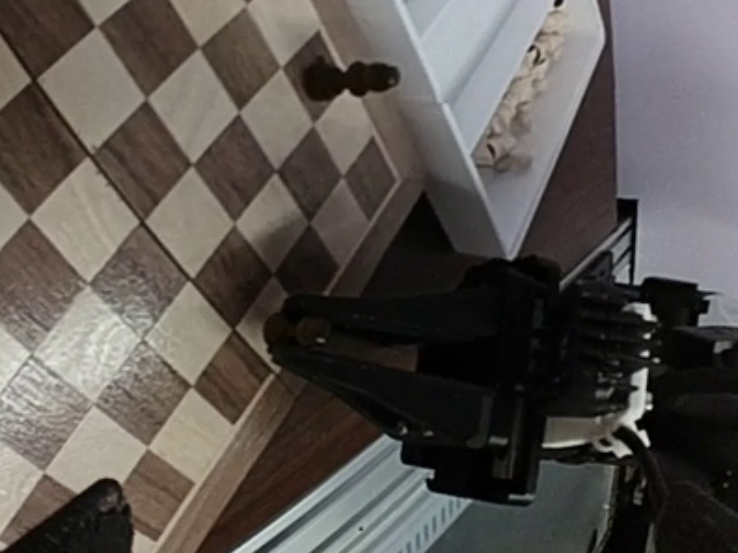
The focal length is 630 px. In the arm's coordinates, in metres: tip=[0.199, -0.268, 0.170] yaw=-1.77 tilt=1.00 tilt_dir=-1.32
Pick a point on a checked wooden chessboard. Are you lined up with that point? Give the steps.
Checked wooden chessboard: at (60, 168)
Going straight down, the gripper lands at: (43, 352)
Gap right in the image: about 0.009 m
Gap up in the image: about 0.059 m
Image right, in the arm's axes = (cos(yaw), sin(yaw)) = (cos(-1.77), sin(-1.77)) = (-0.198, -0.980)
Image up, in the arm's axes = (-sin(yaw), cos(yaw)) = (0.980, -0.198)
Move = gap right * image right + gap up * image up = 0.009 * (-0.198, -0.980) + 0.059 * (0.980, -0.198) = (0.056, -0.021) m
New position = tip + move = (0.199, -0.268) + (0.056, -0.021) = (0.255, -0.289) m
Distance to move = sqrt(0.056^2 + (-0.021)^2) = 0.060 m
Lined up (within 0.02 m)? 0.060 >= 0.02, so no
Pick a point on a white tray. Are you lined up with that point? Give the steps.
White tray: at (478, 23)
Going straight down, the gripper lands at: (43, 352)
Gap right in the image: about 0.309 m
Gap up in the image: about 0.160 m
Image right, in the arm's axes = (cos(yaw), sin(yaw)) = (cos(-1.77), sin(-1.77)) = (-0.198, -0.980)
Image up, in the arm's axes = (-sin(yaw), cos(yaw)) = (0.980, -0.198)
Move = gap right * image right + gap up * image up = 0.309 * (-0.198, -0.980) + 0.160 * (0.980, -0.198) = (0.096, -0.334) m
New position = tip + move = (0.199, -0.268) + (0.096, -0.334) = (0.295, -0.602) m
Distance to move = sqrt(0.096^2 + (-0.334)^2) = 0.348 m
Lined up (within 0.02 m)? 0.348 >= 0.02, so no
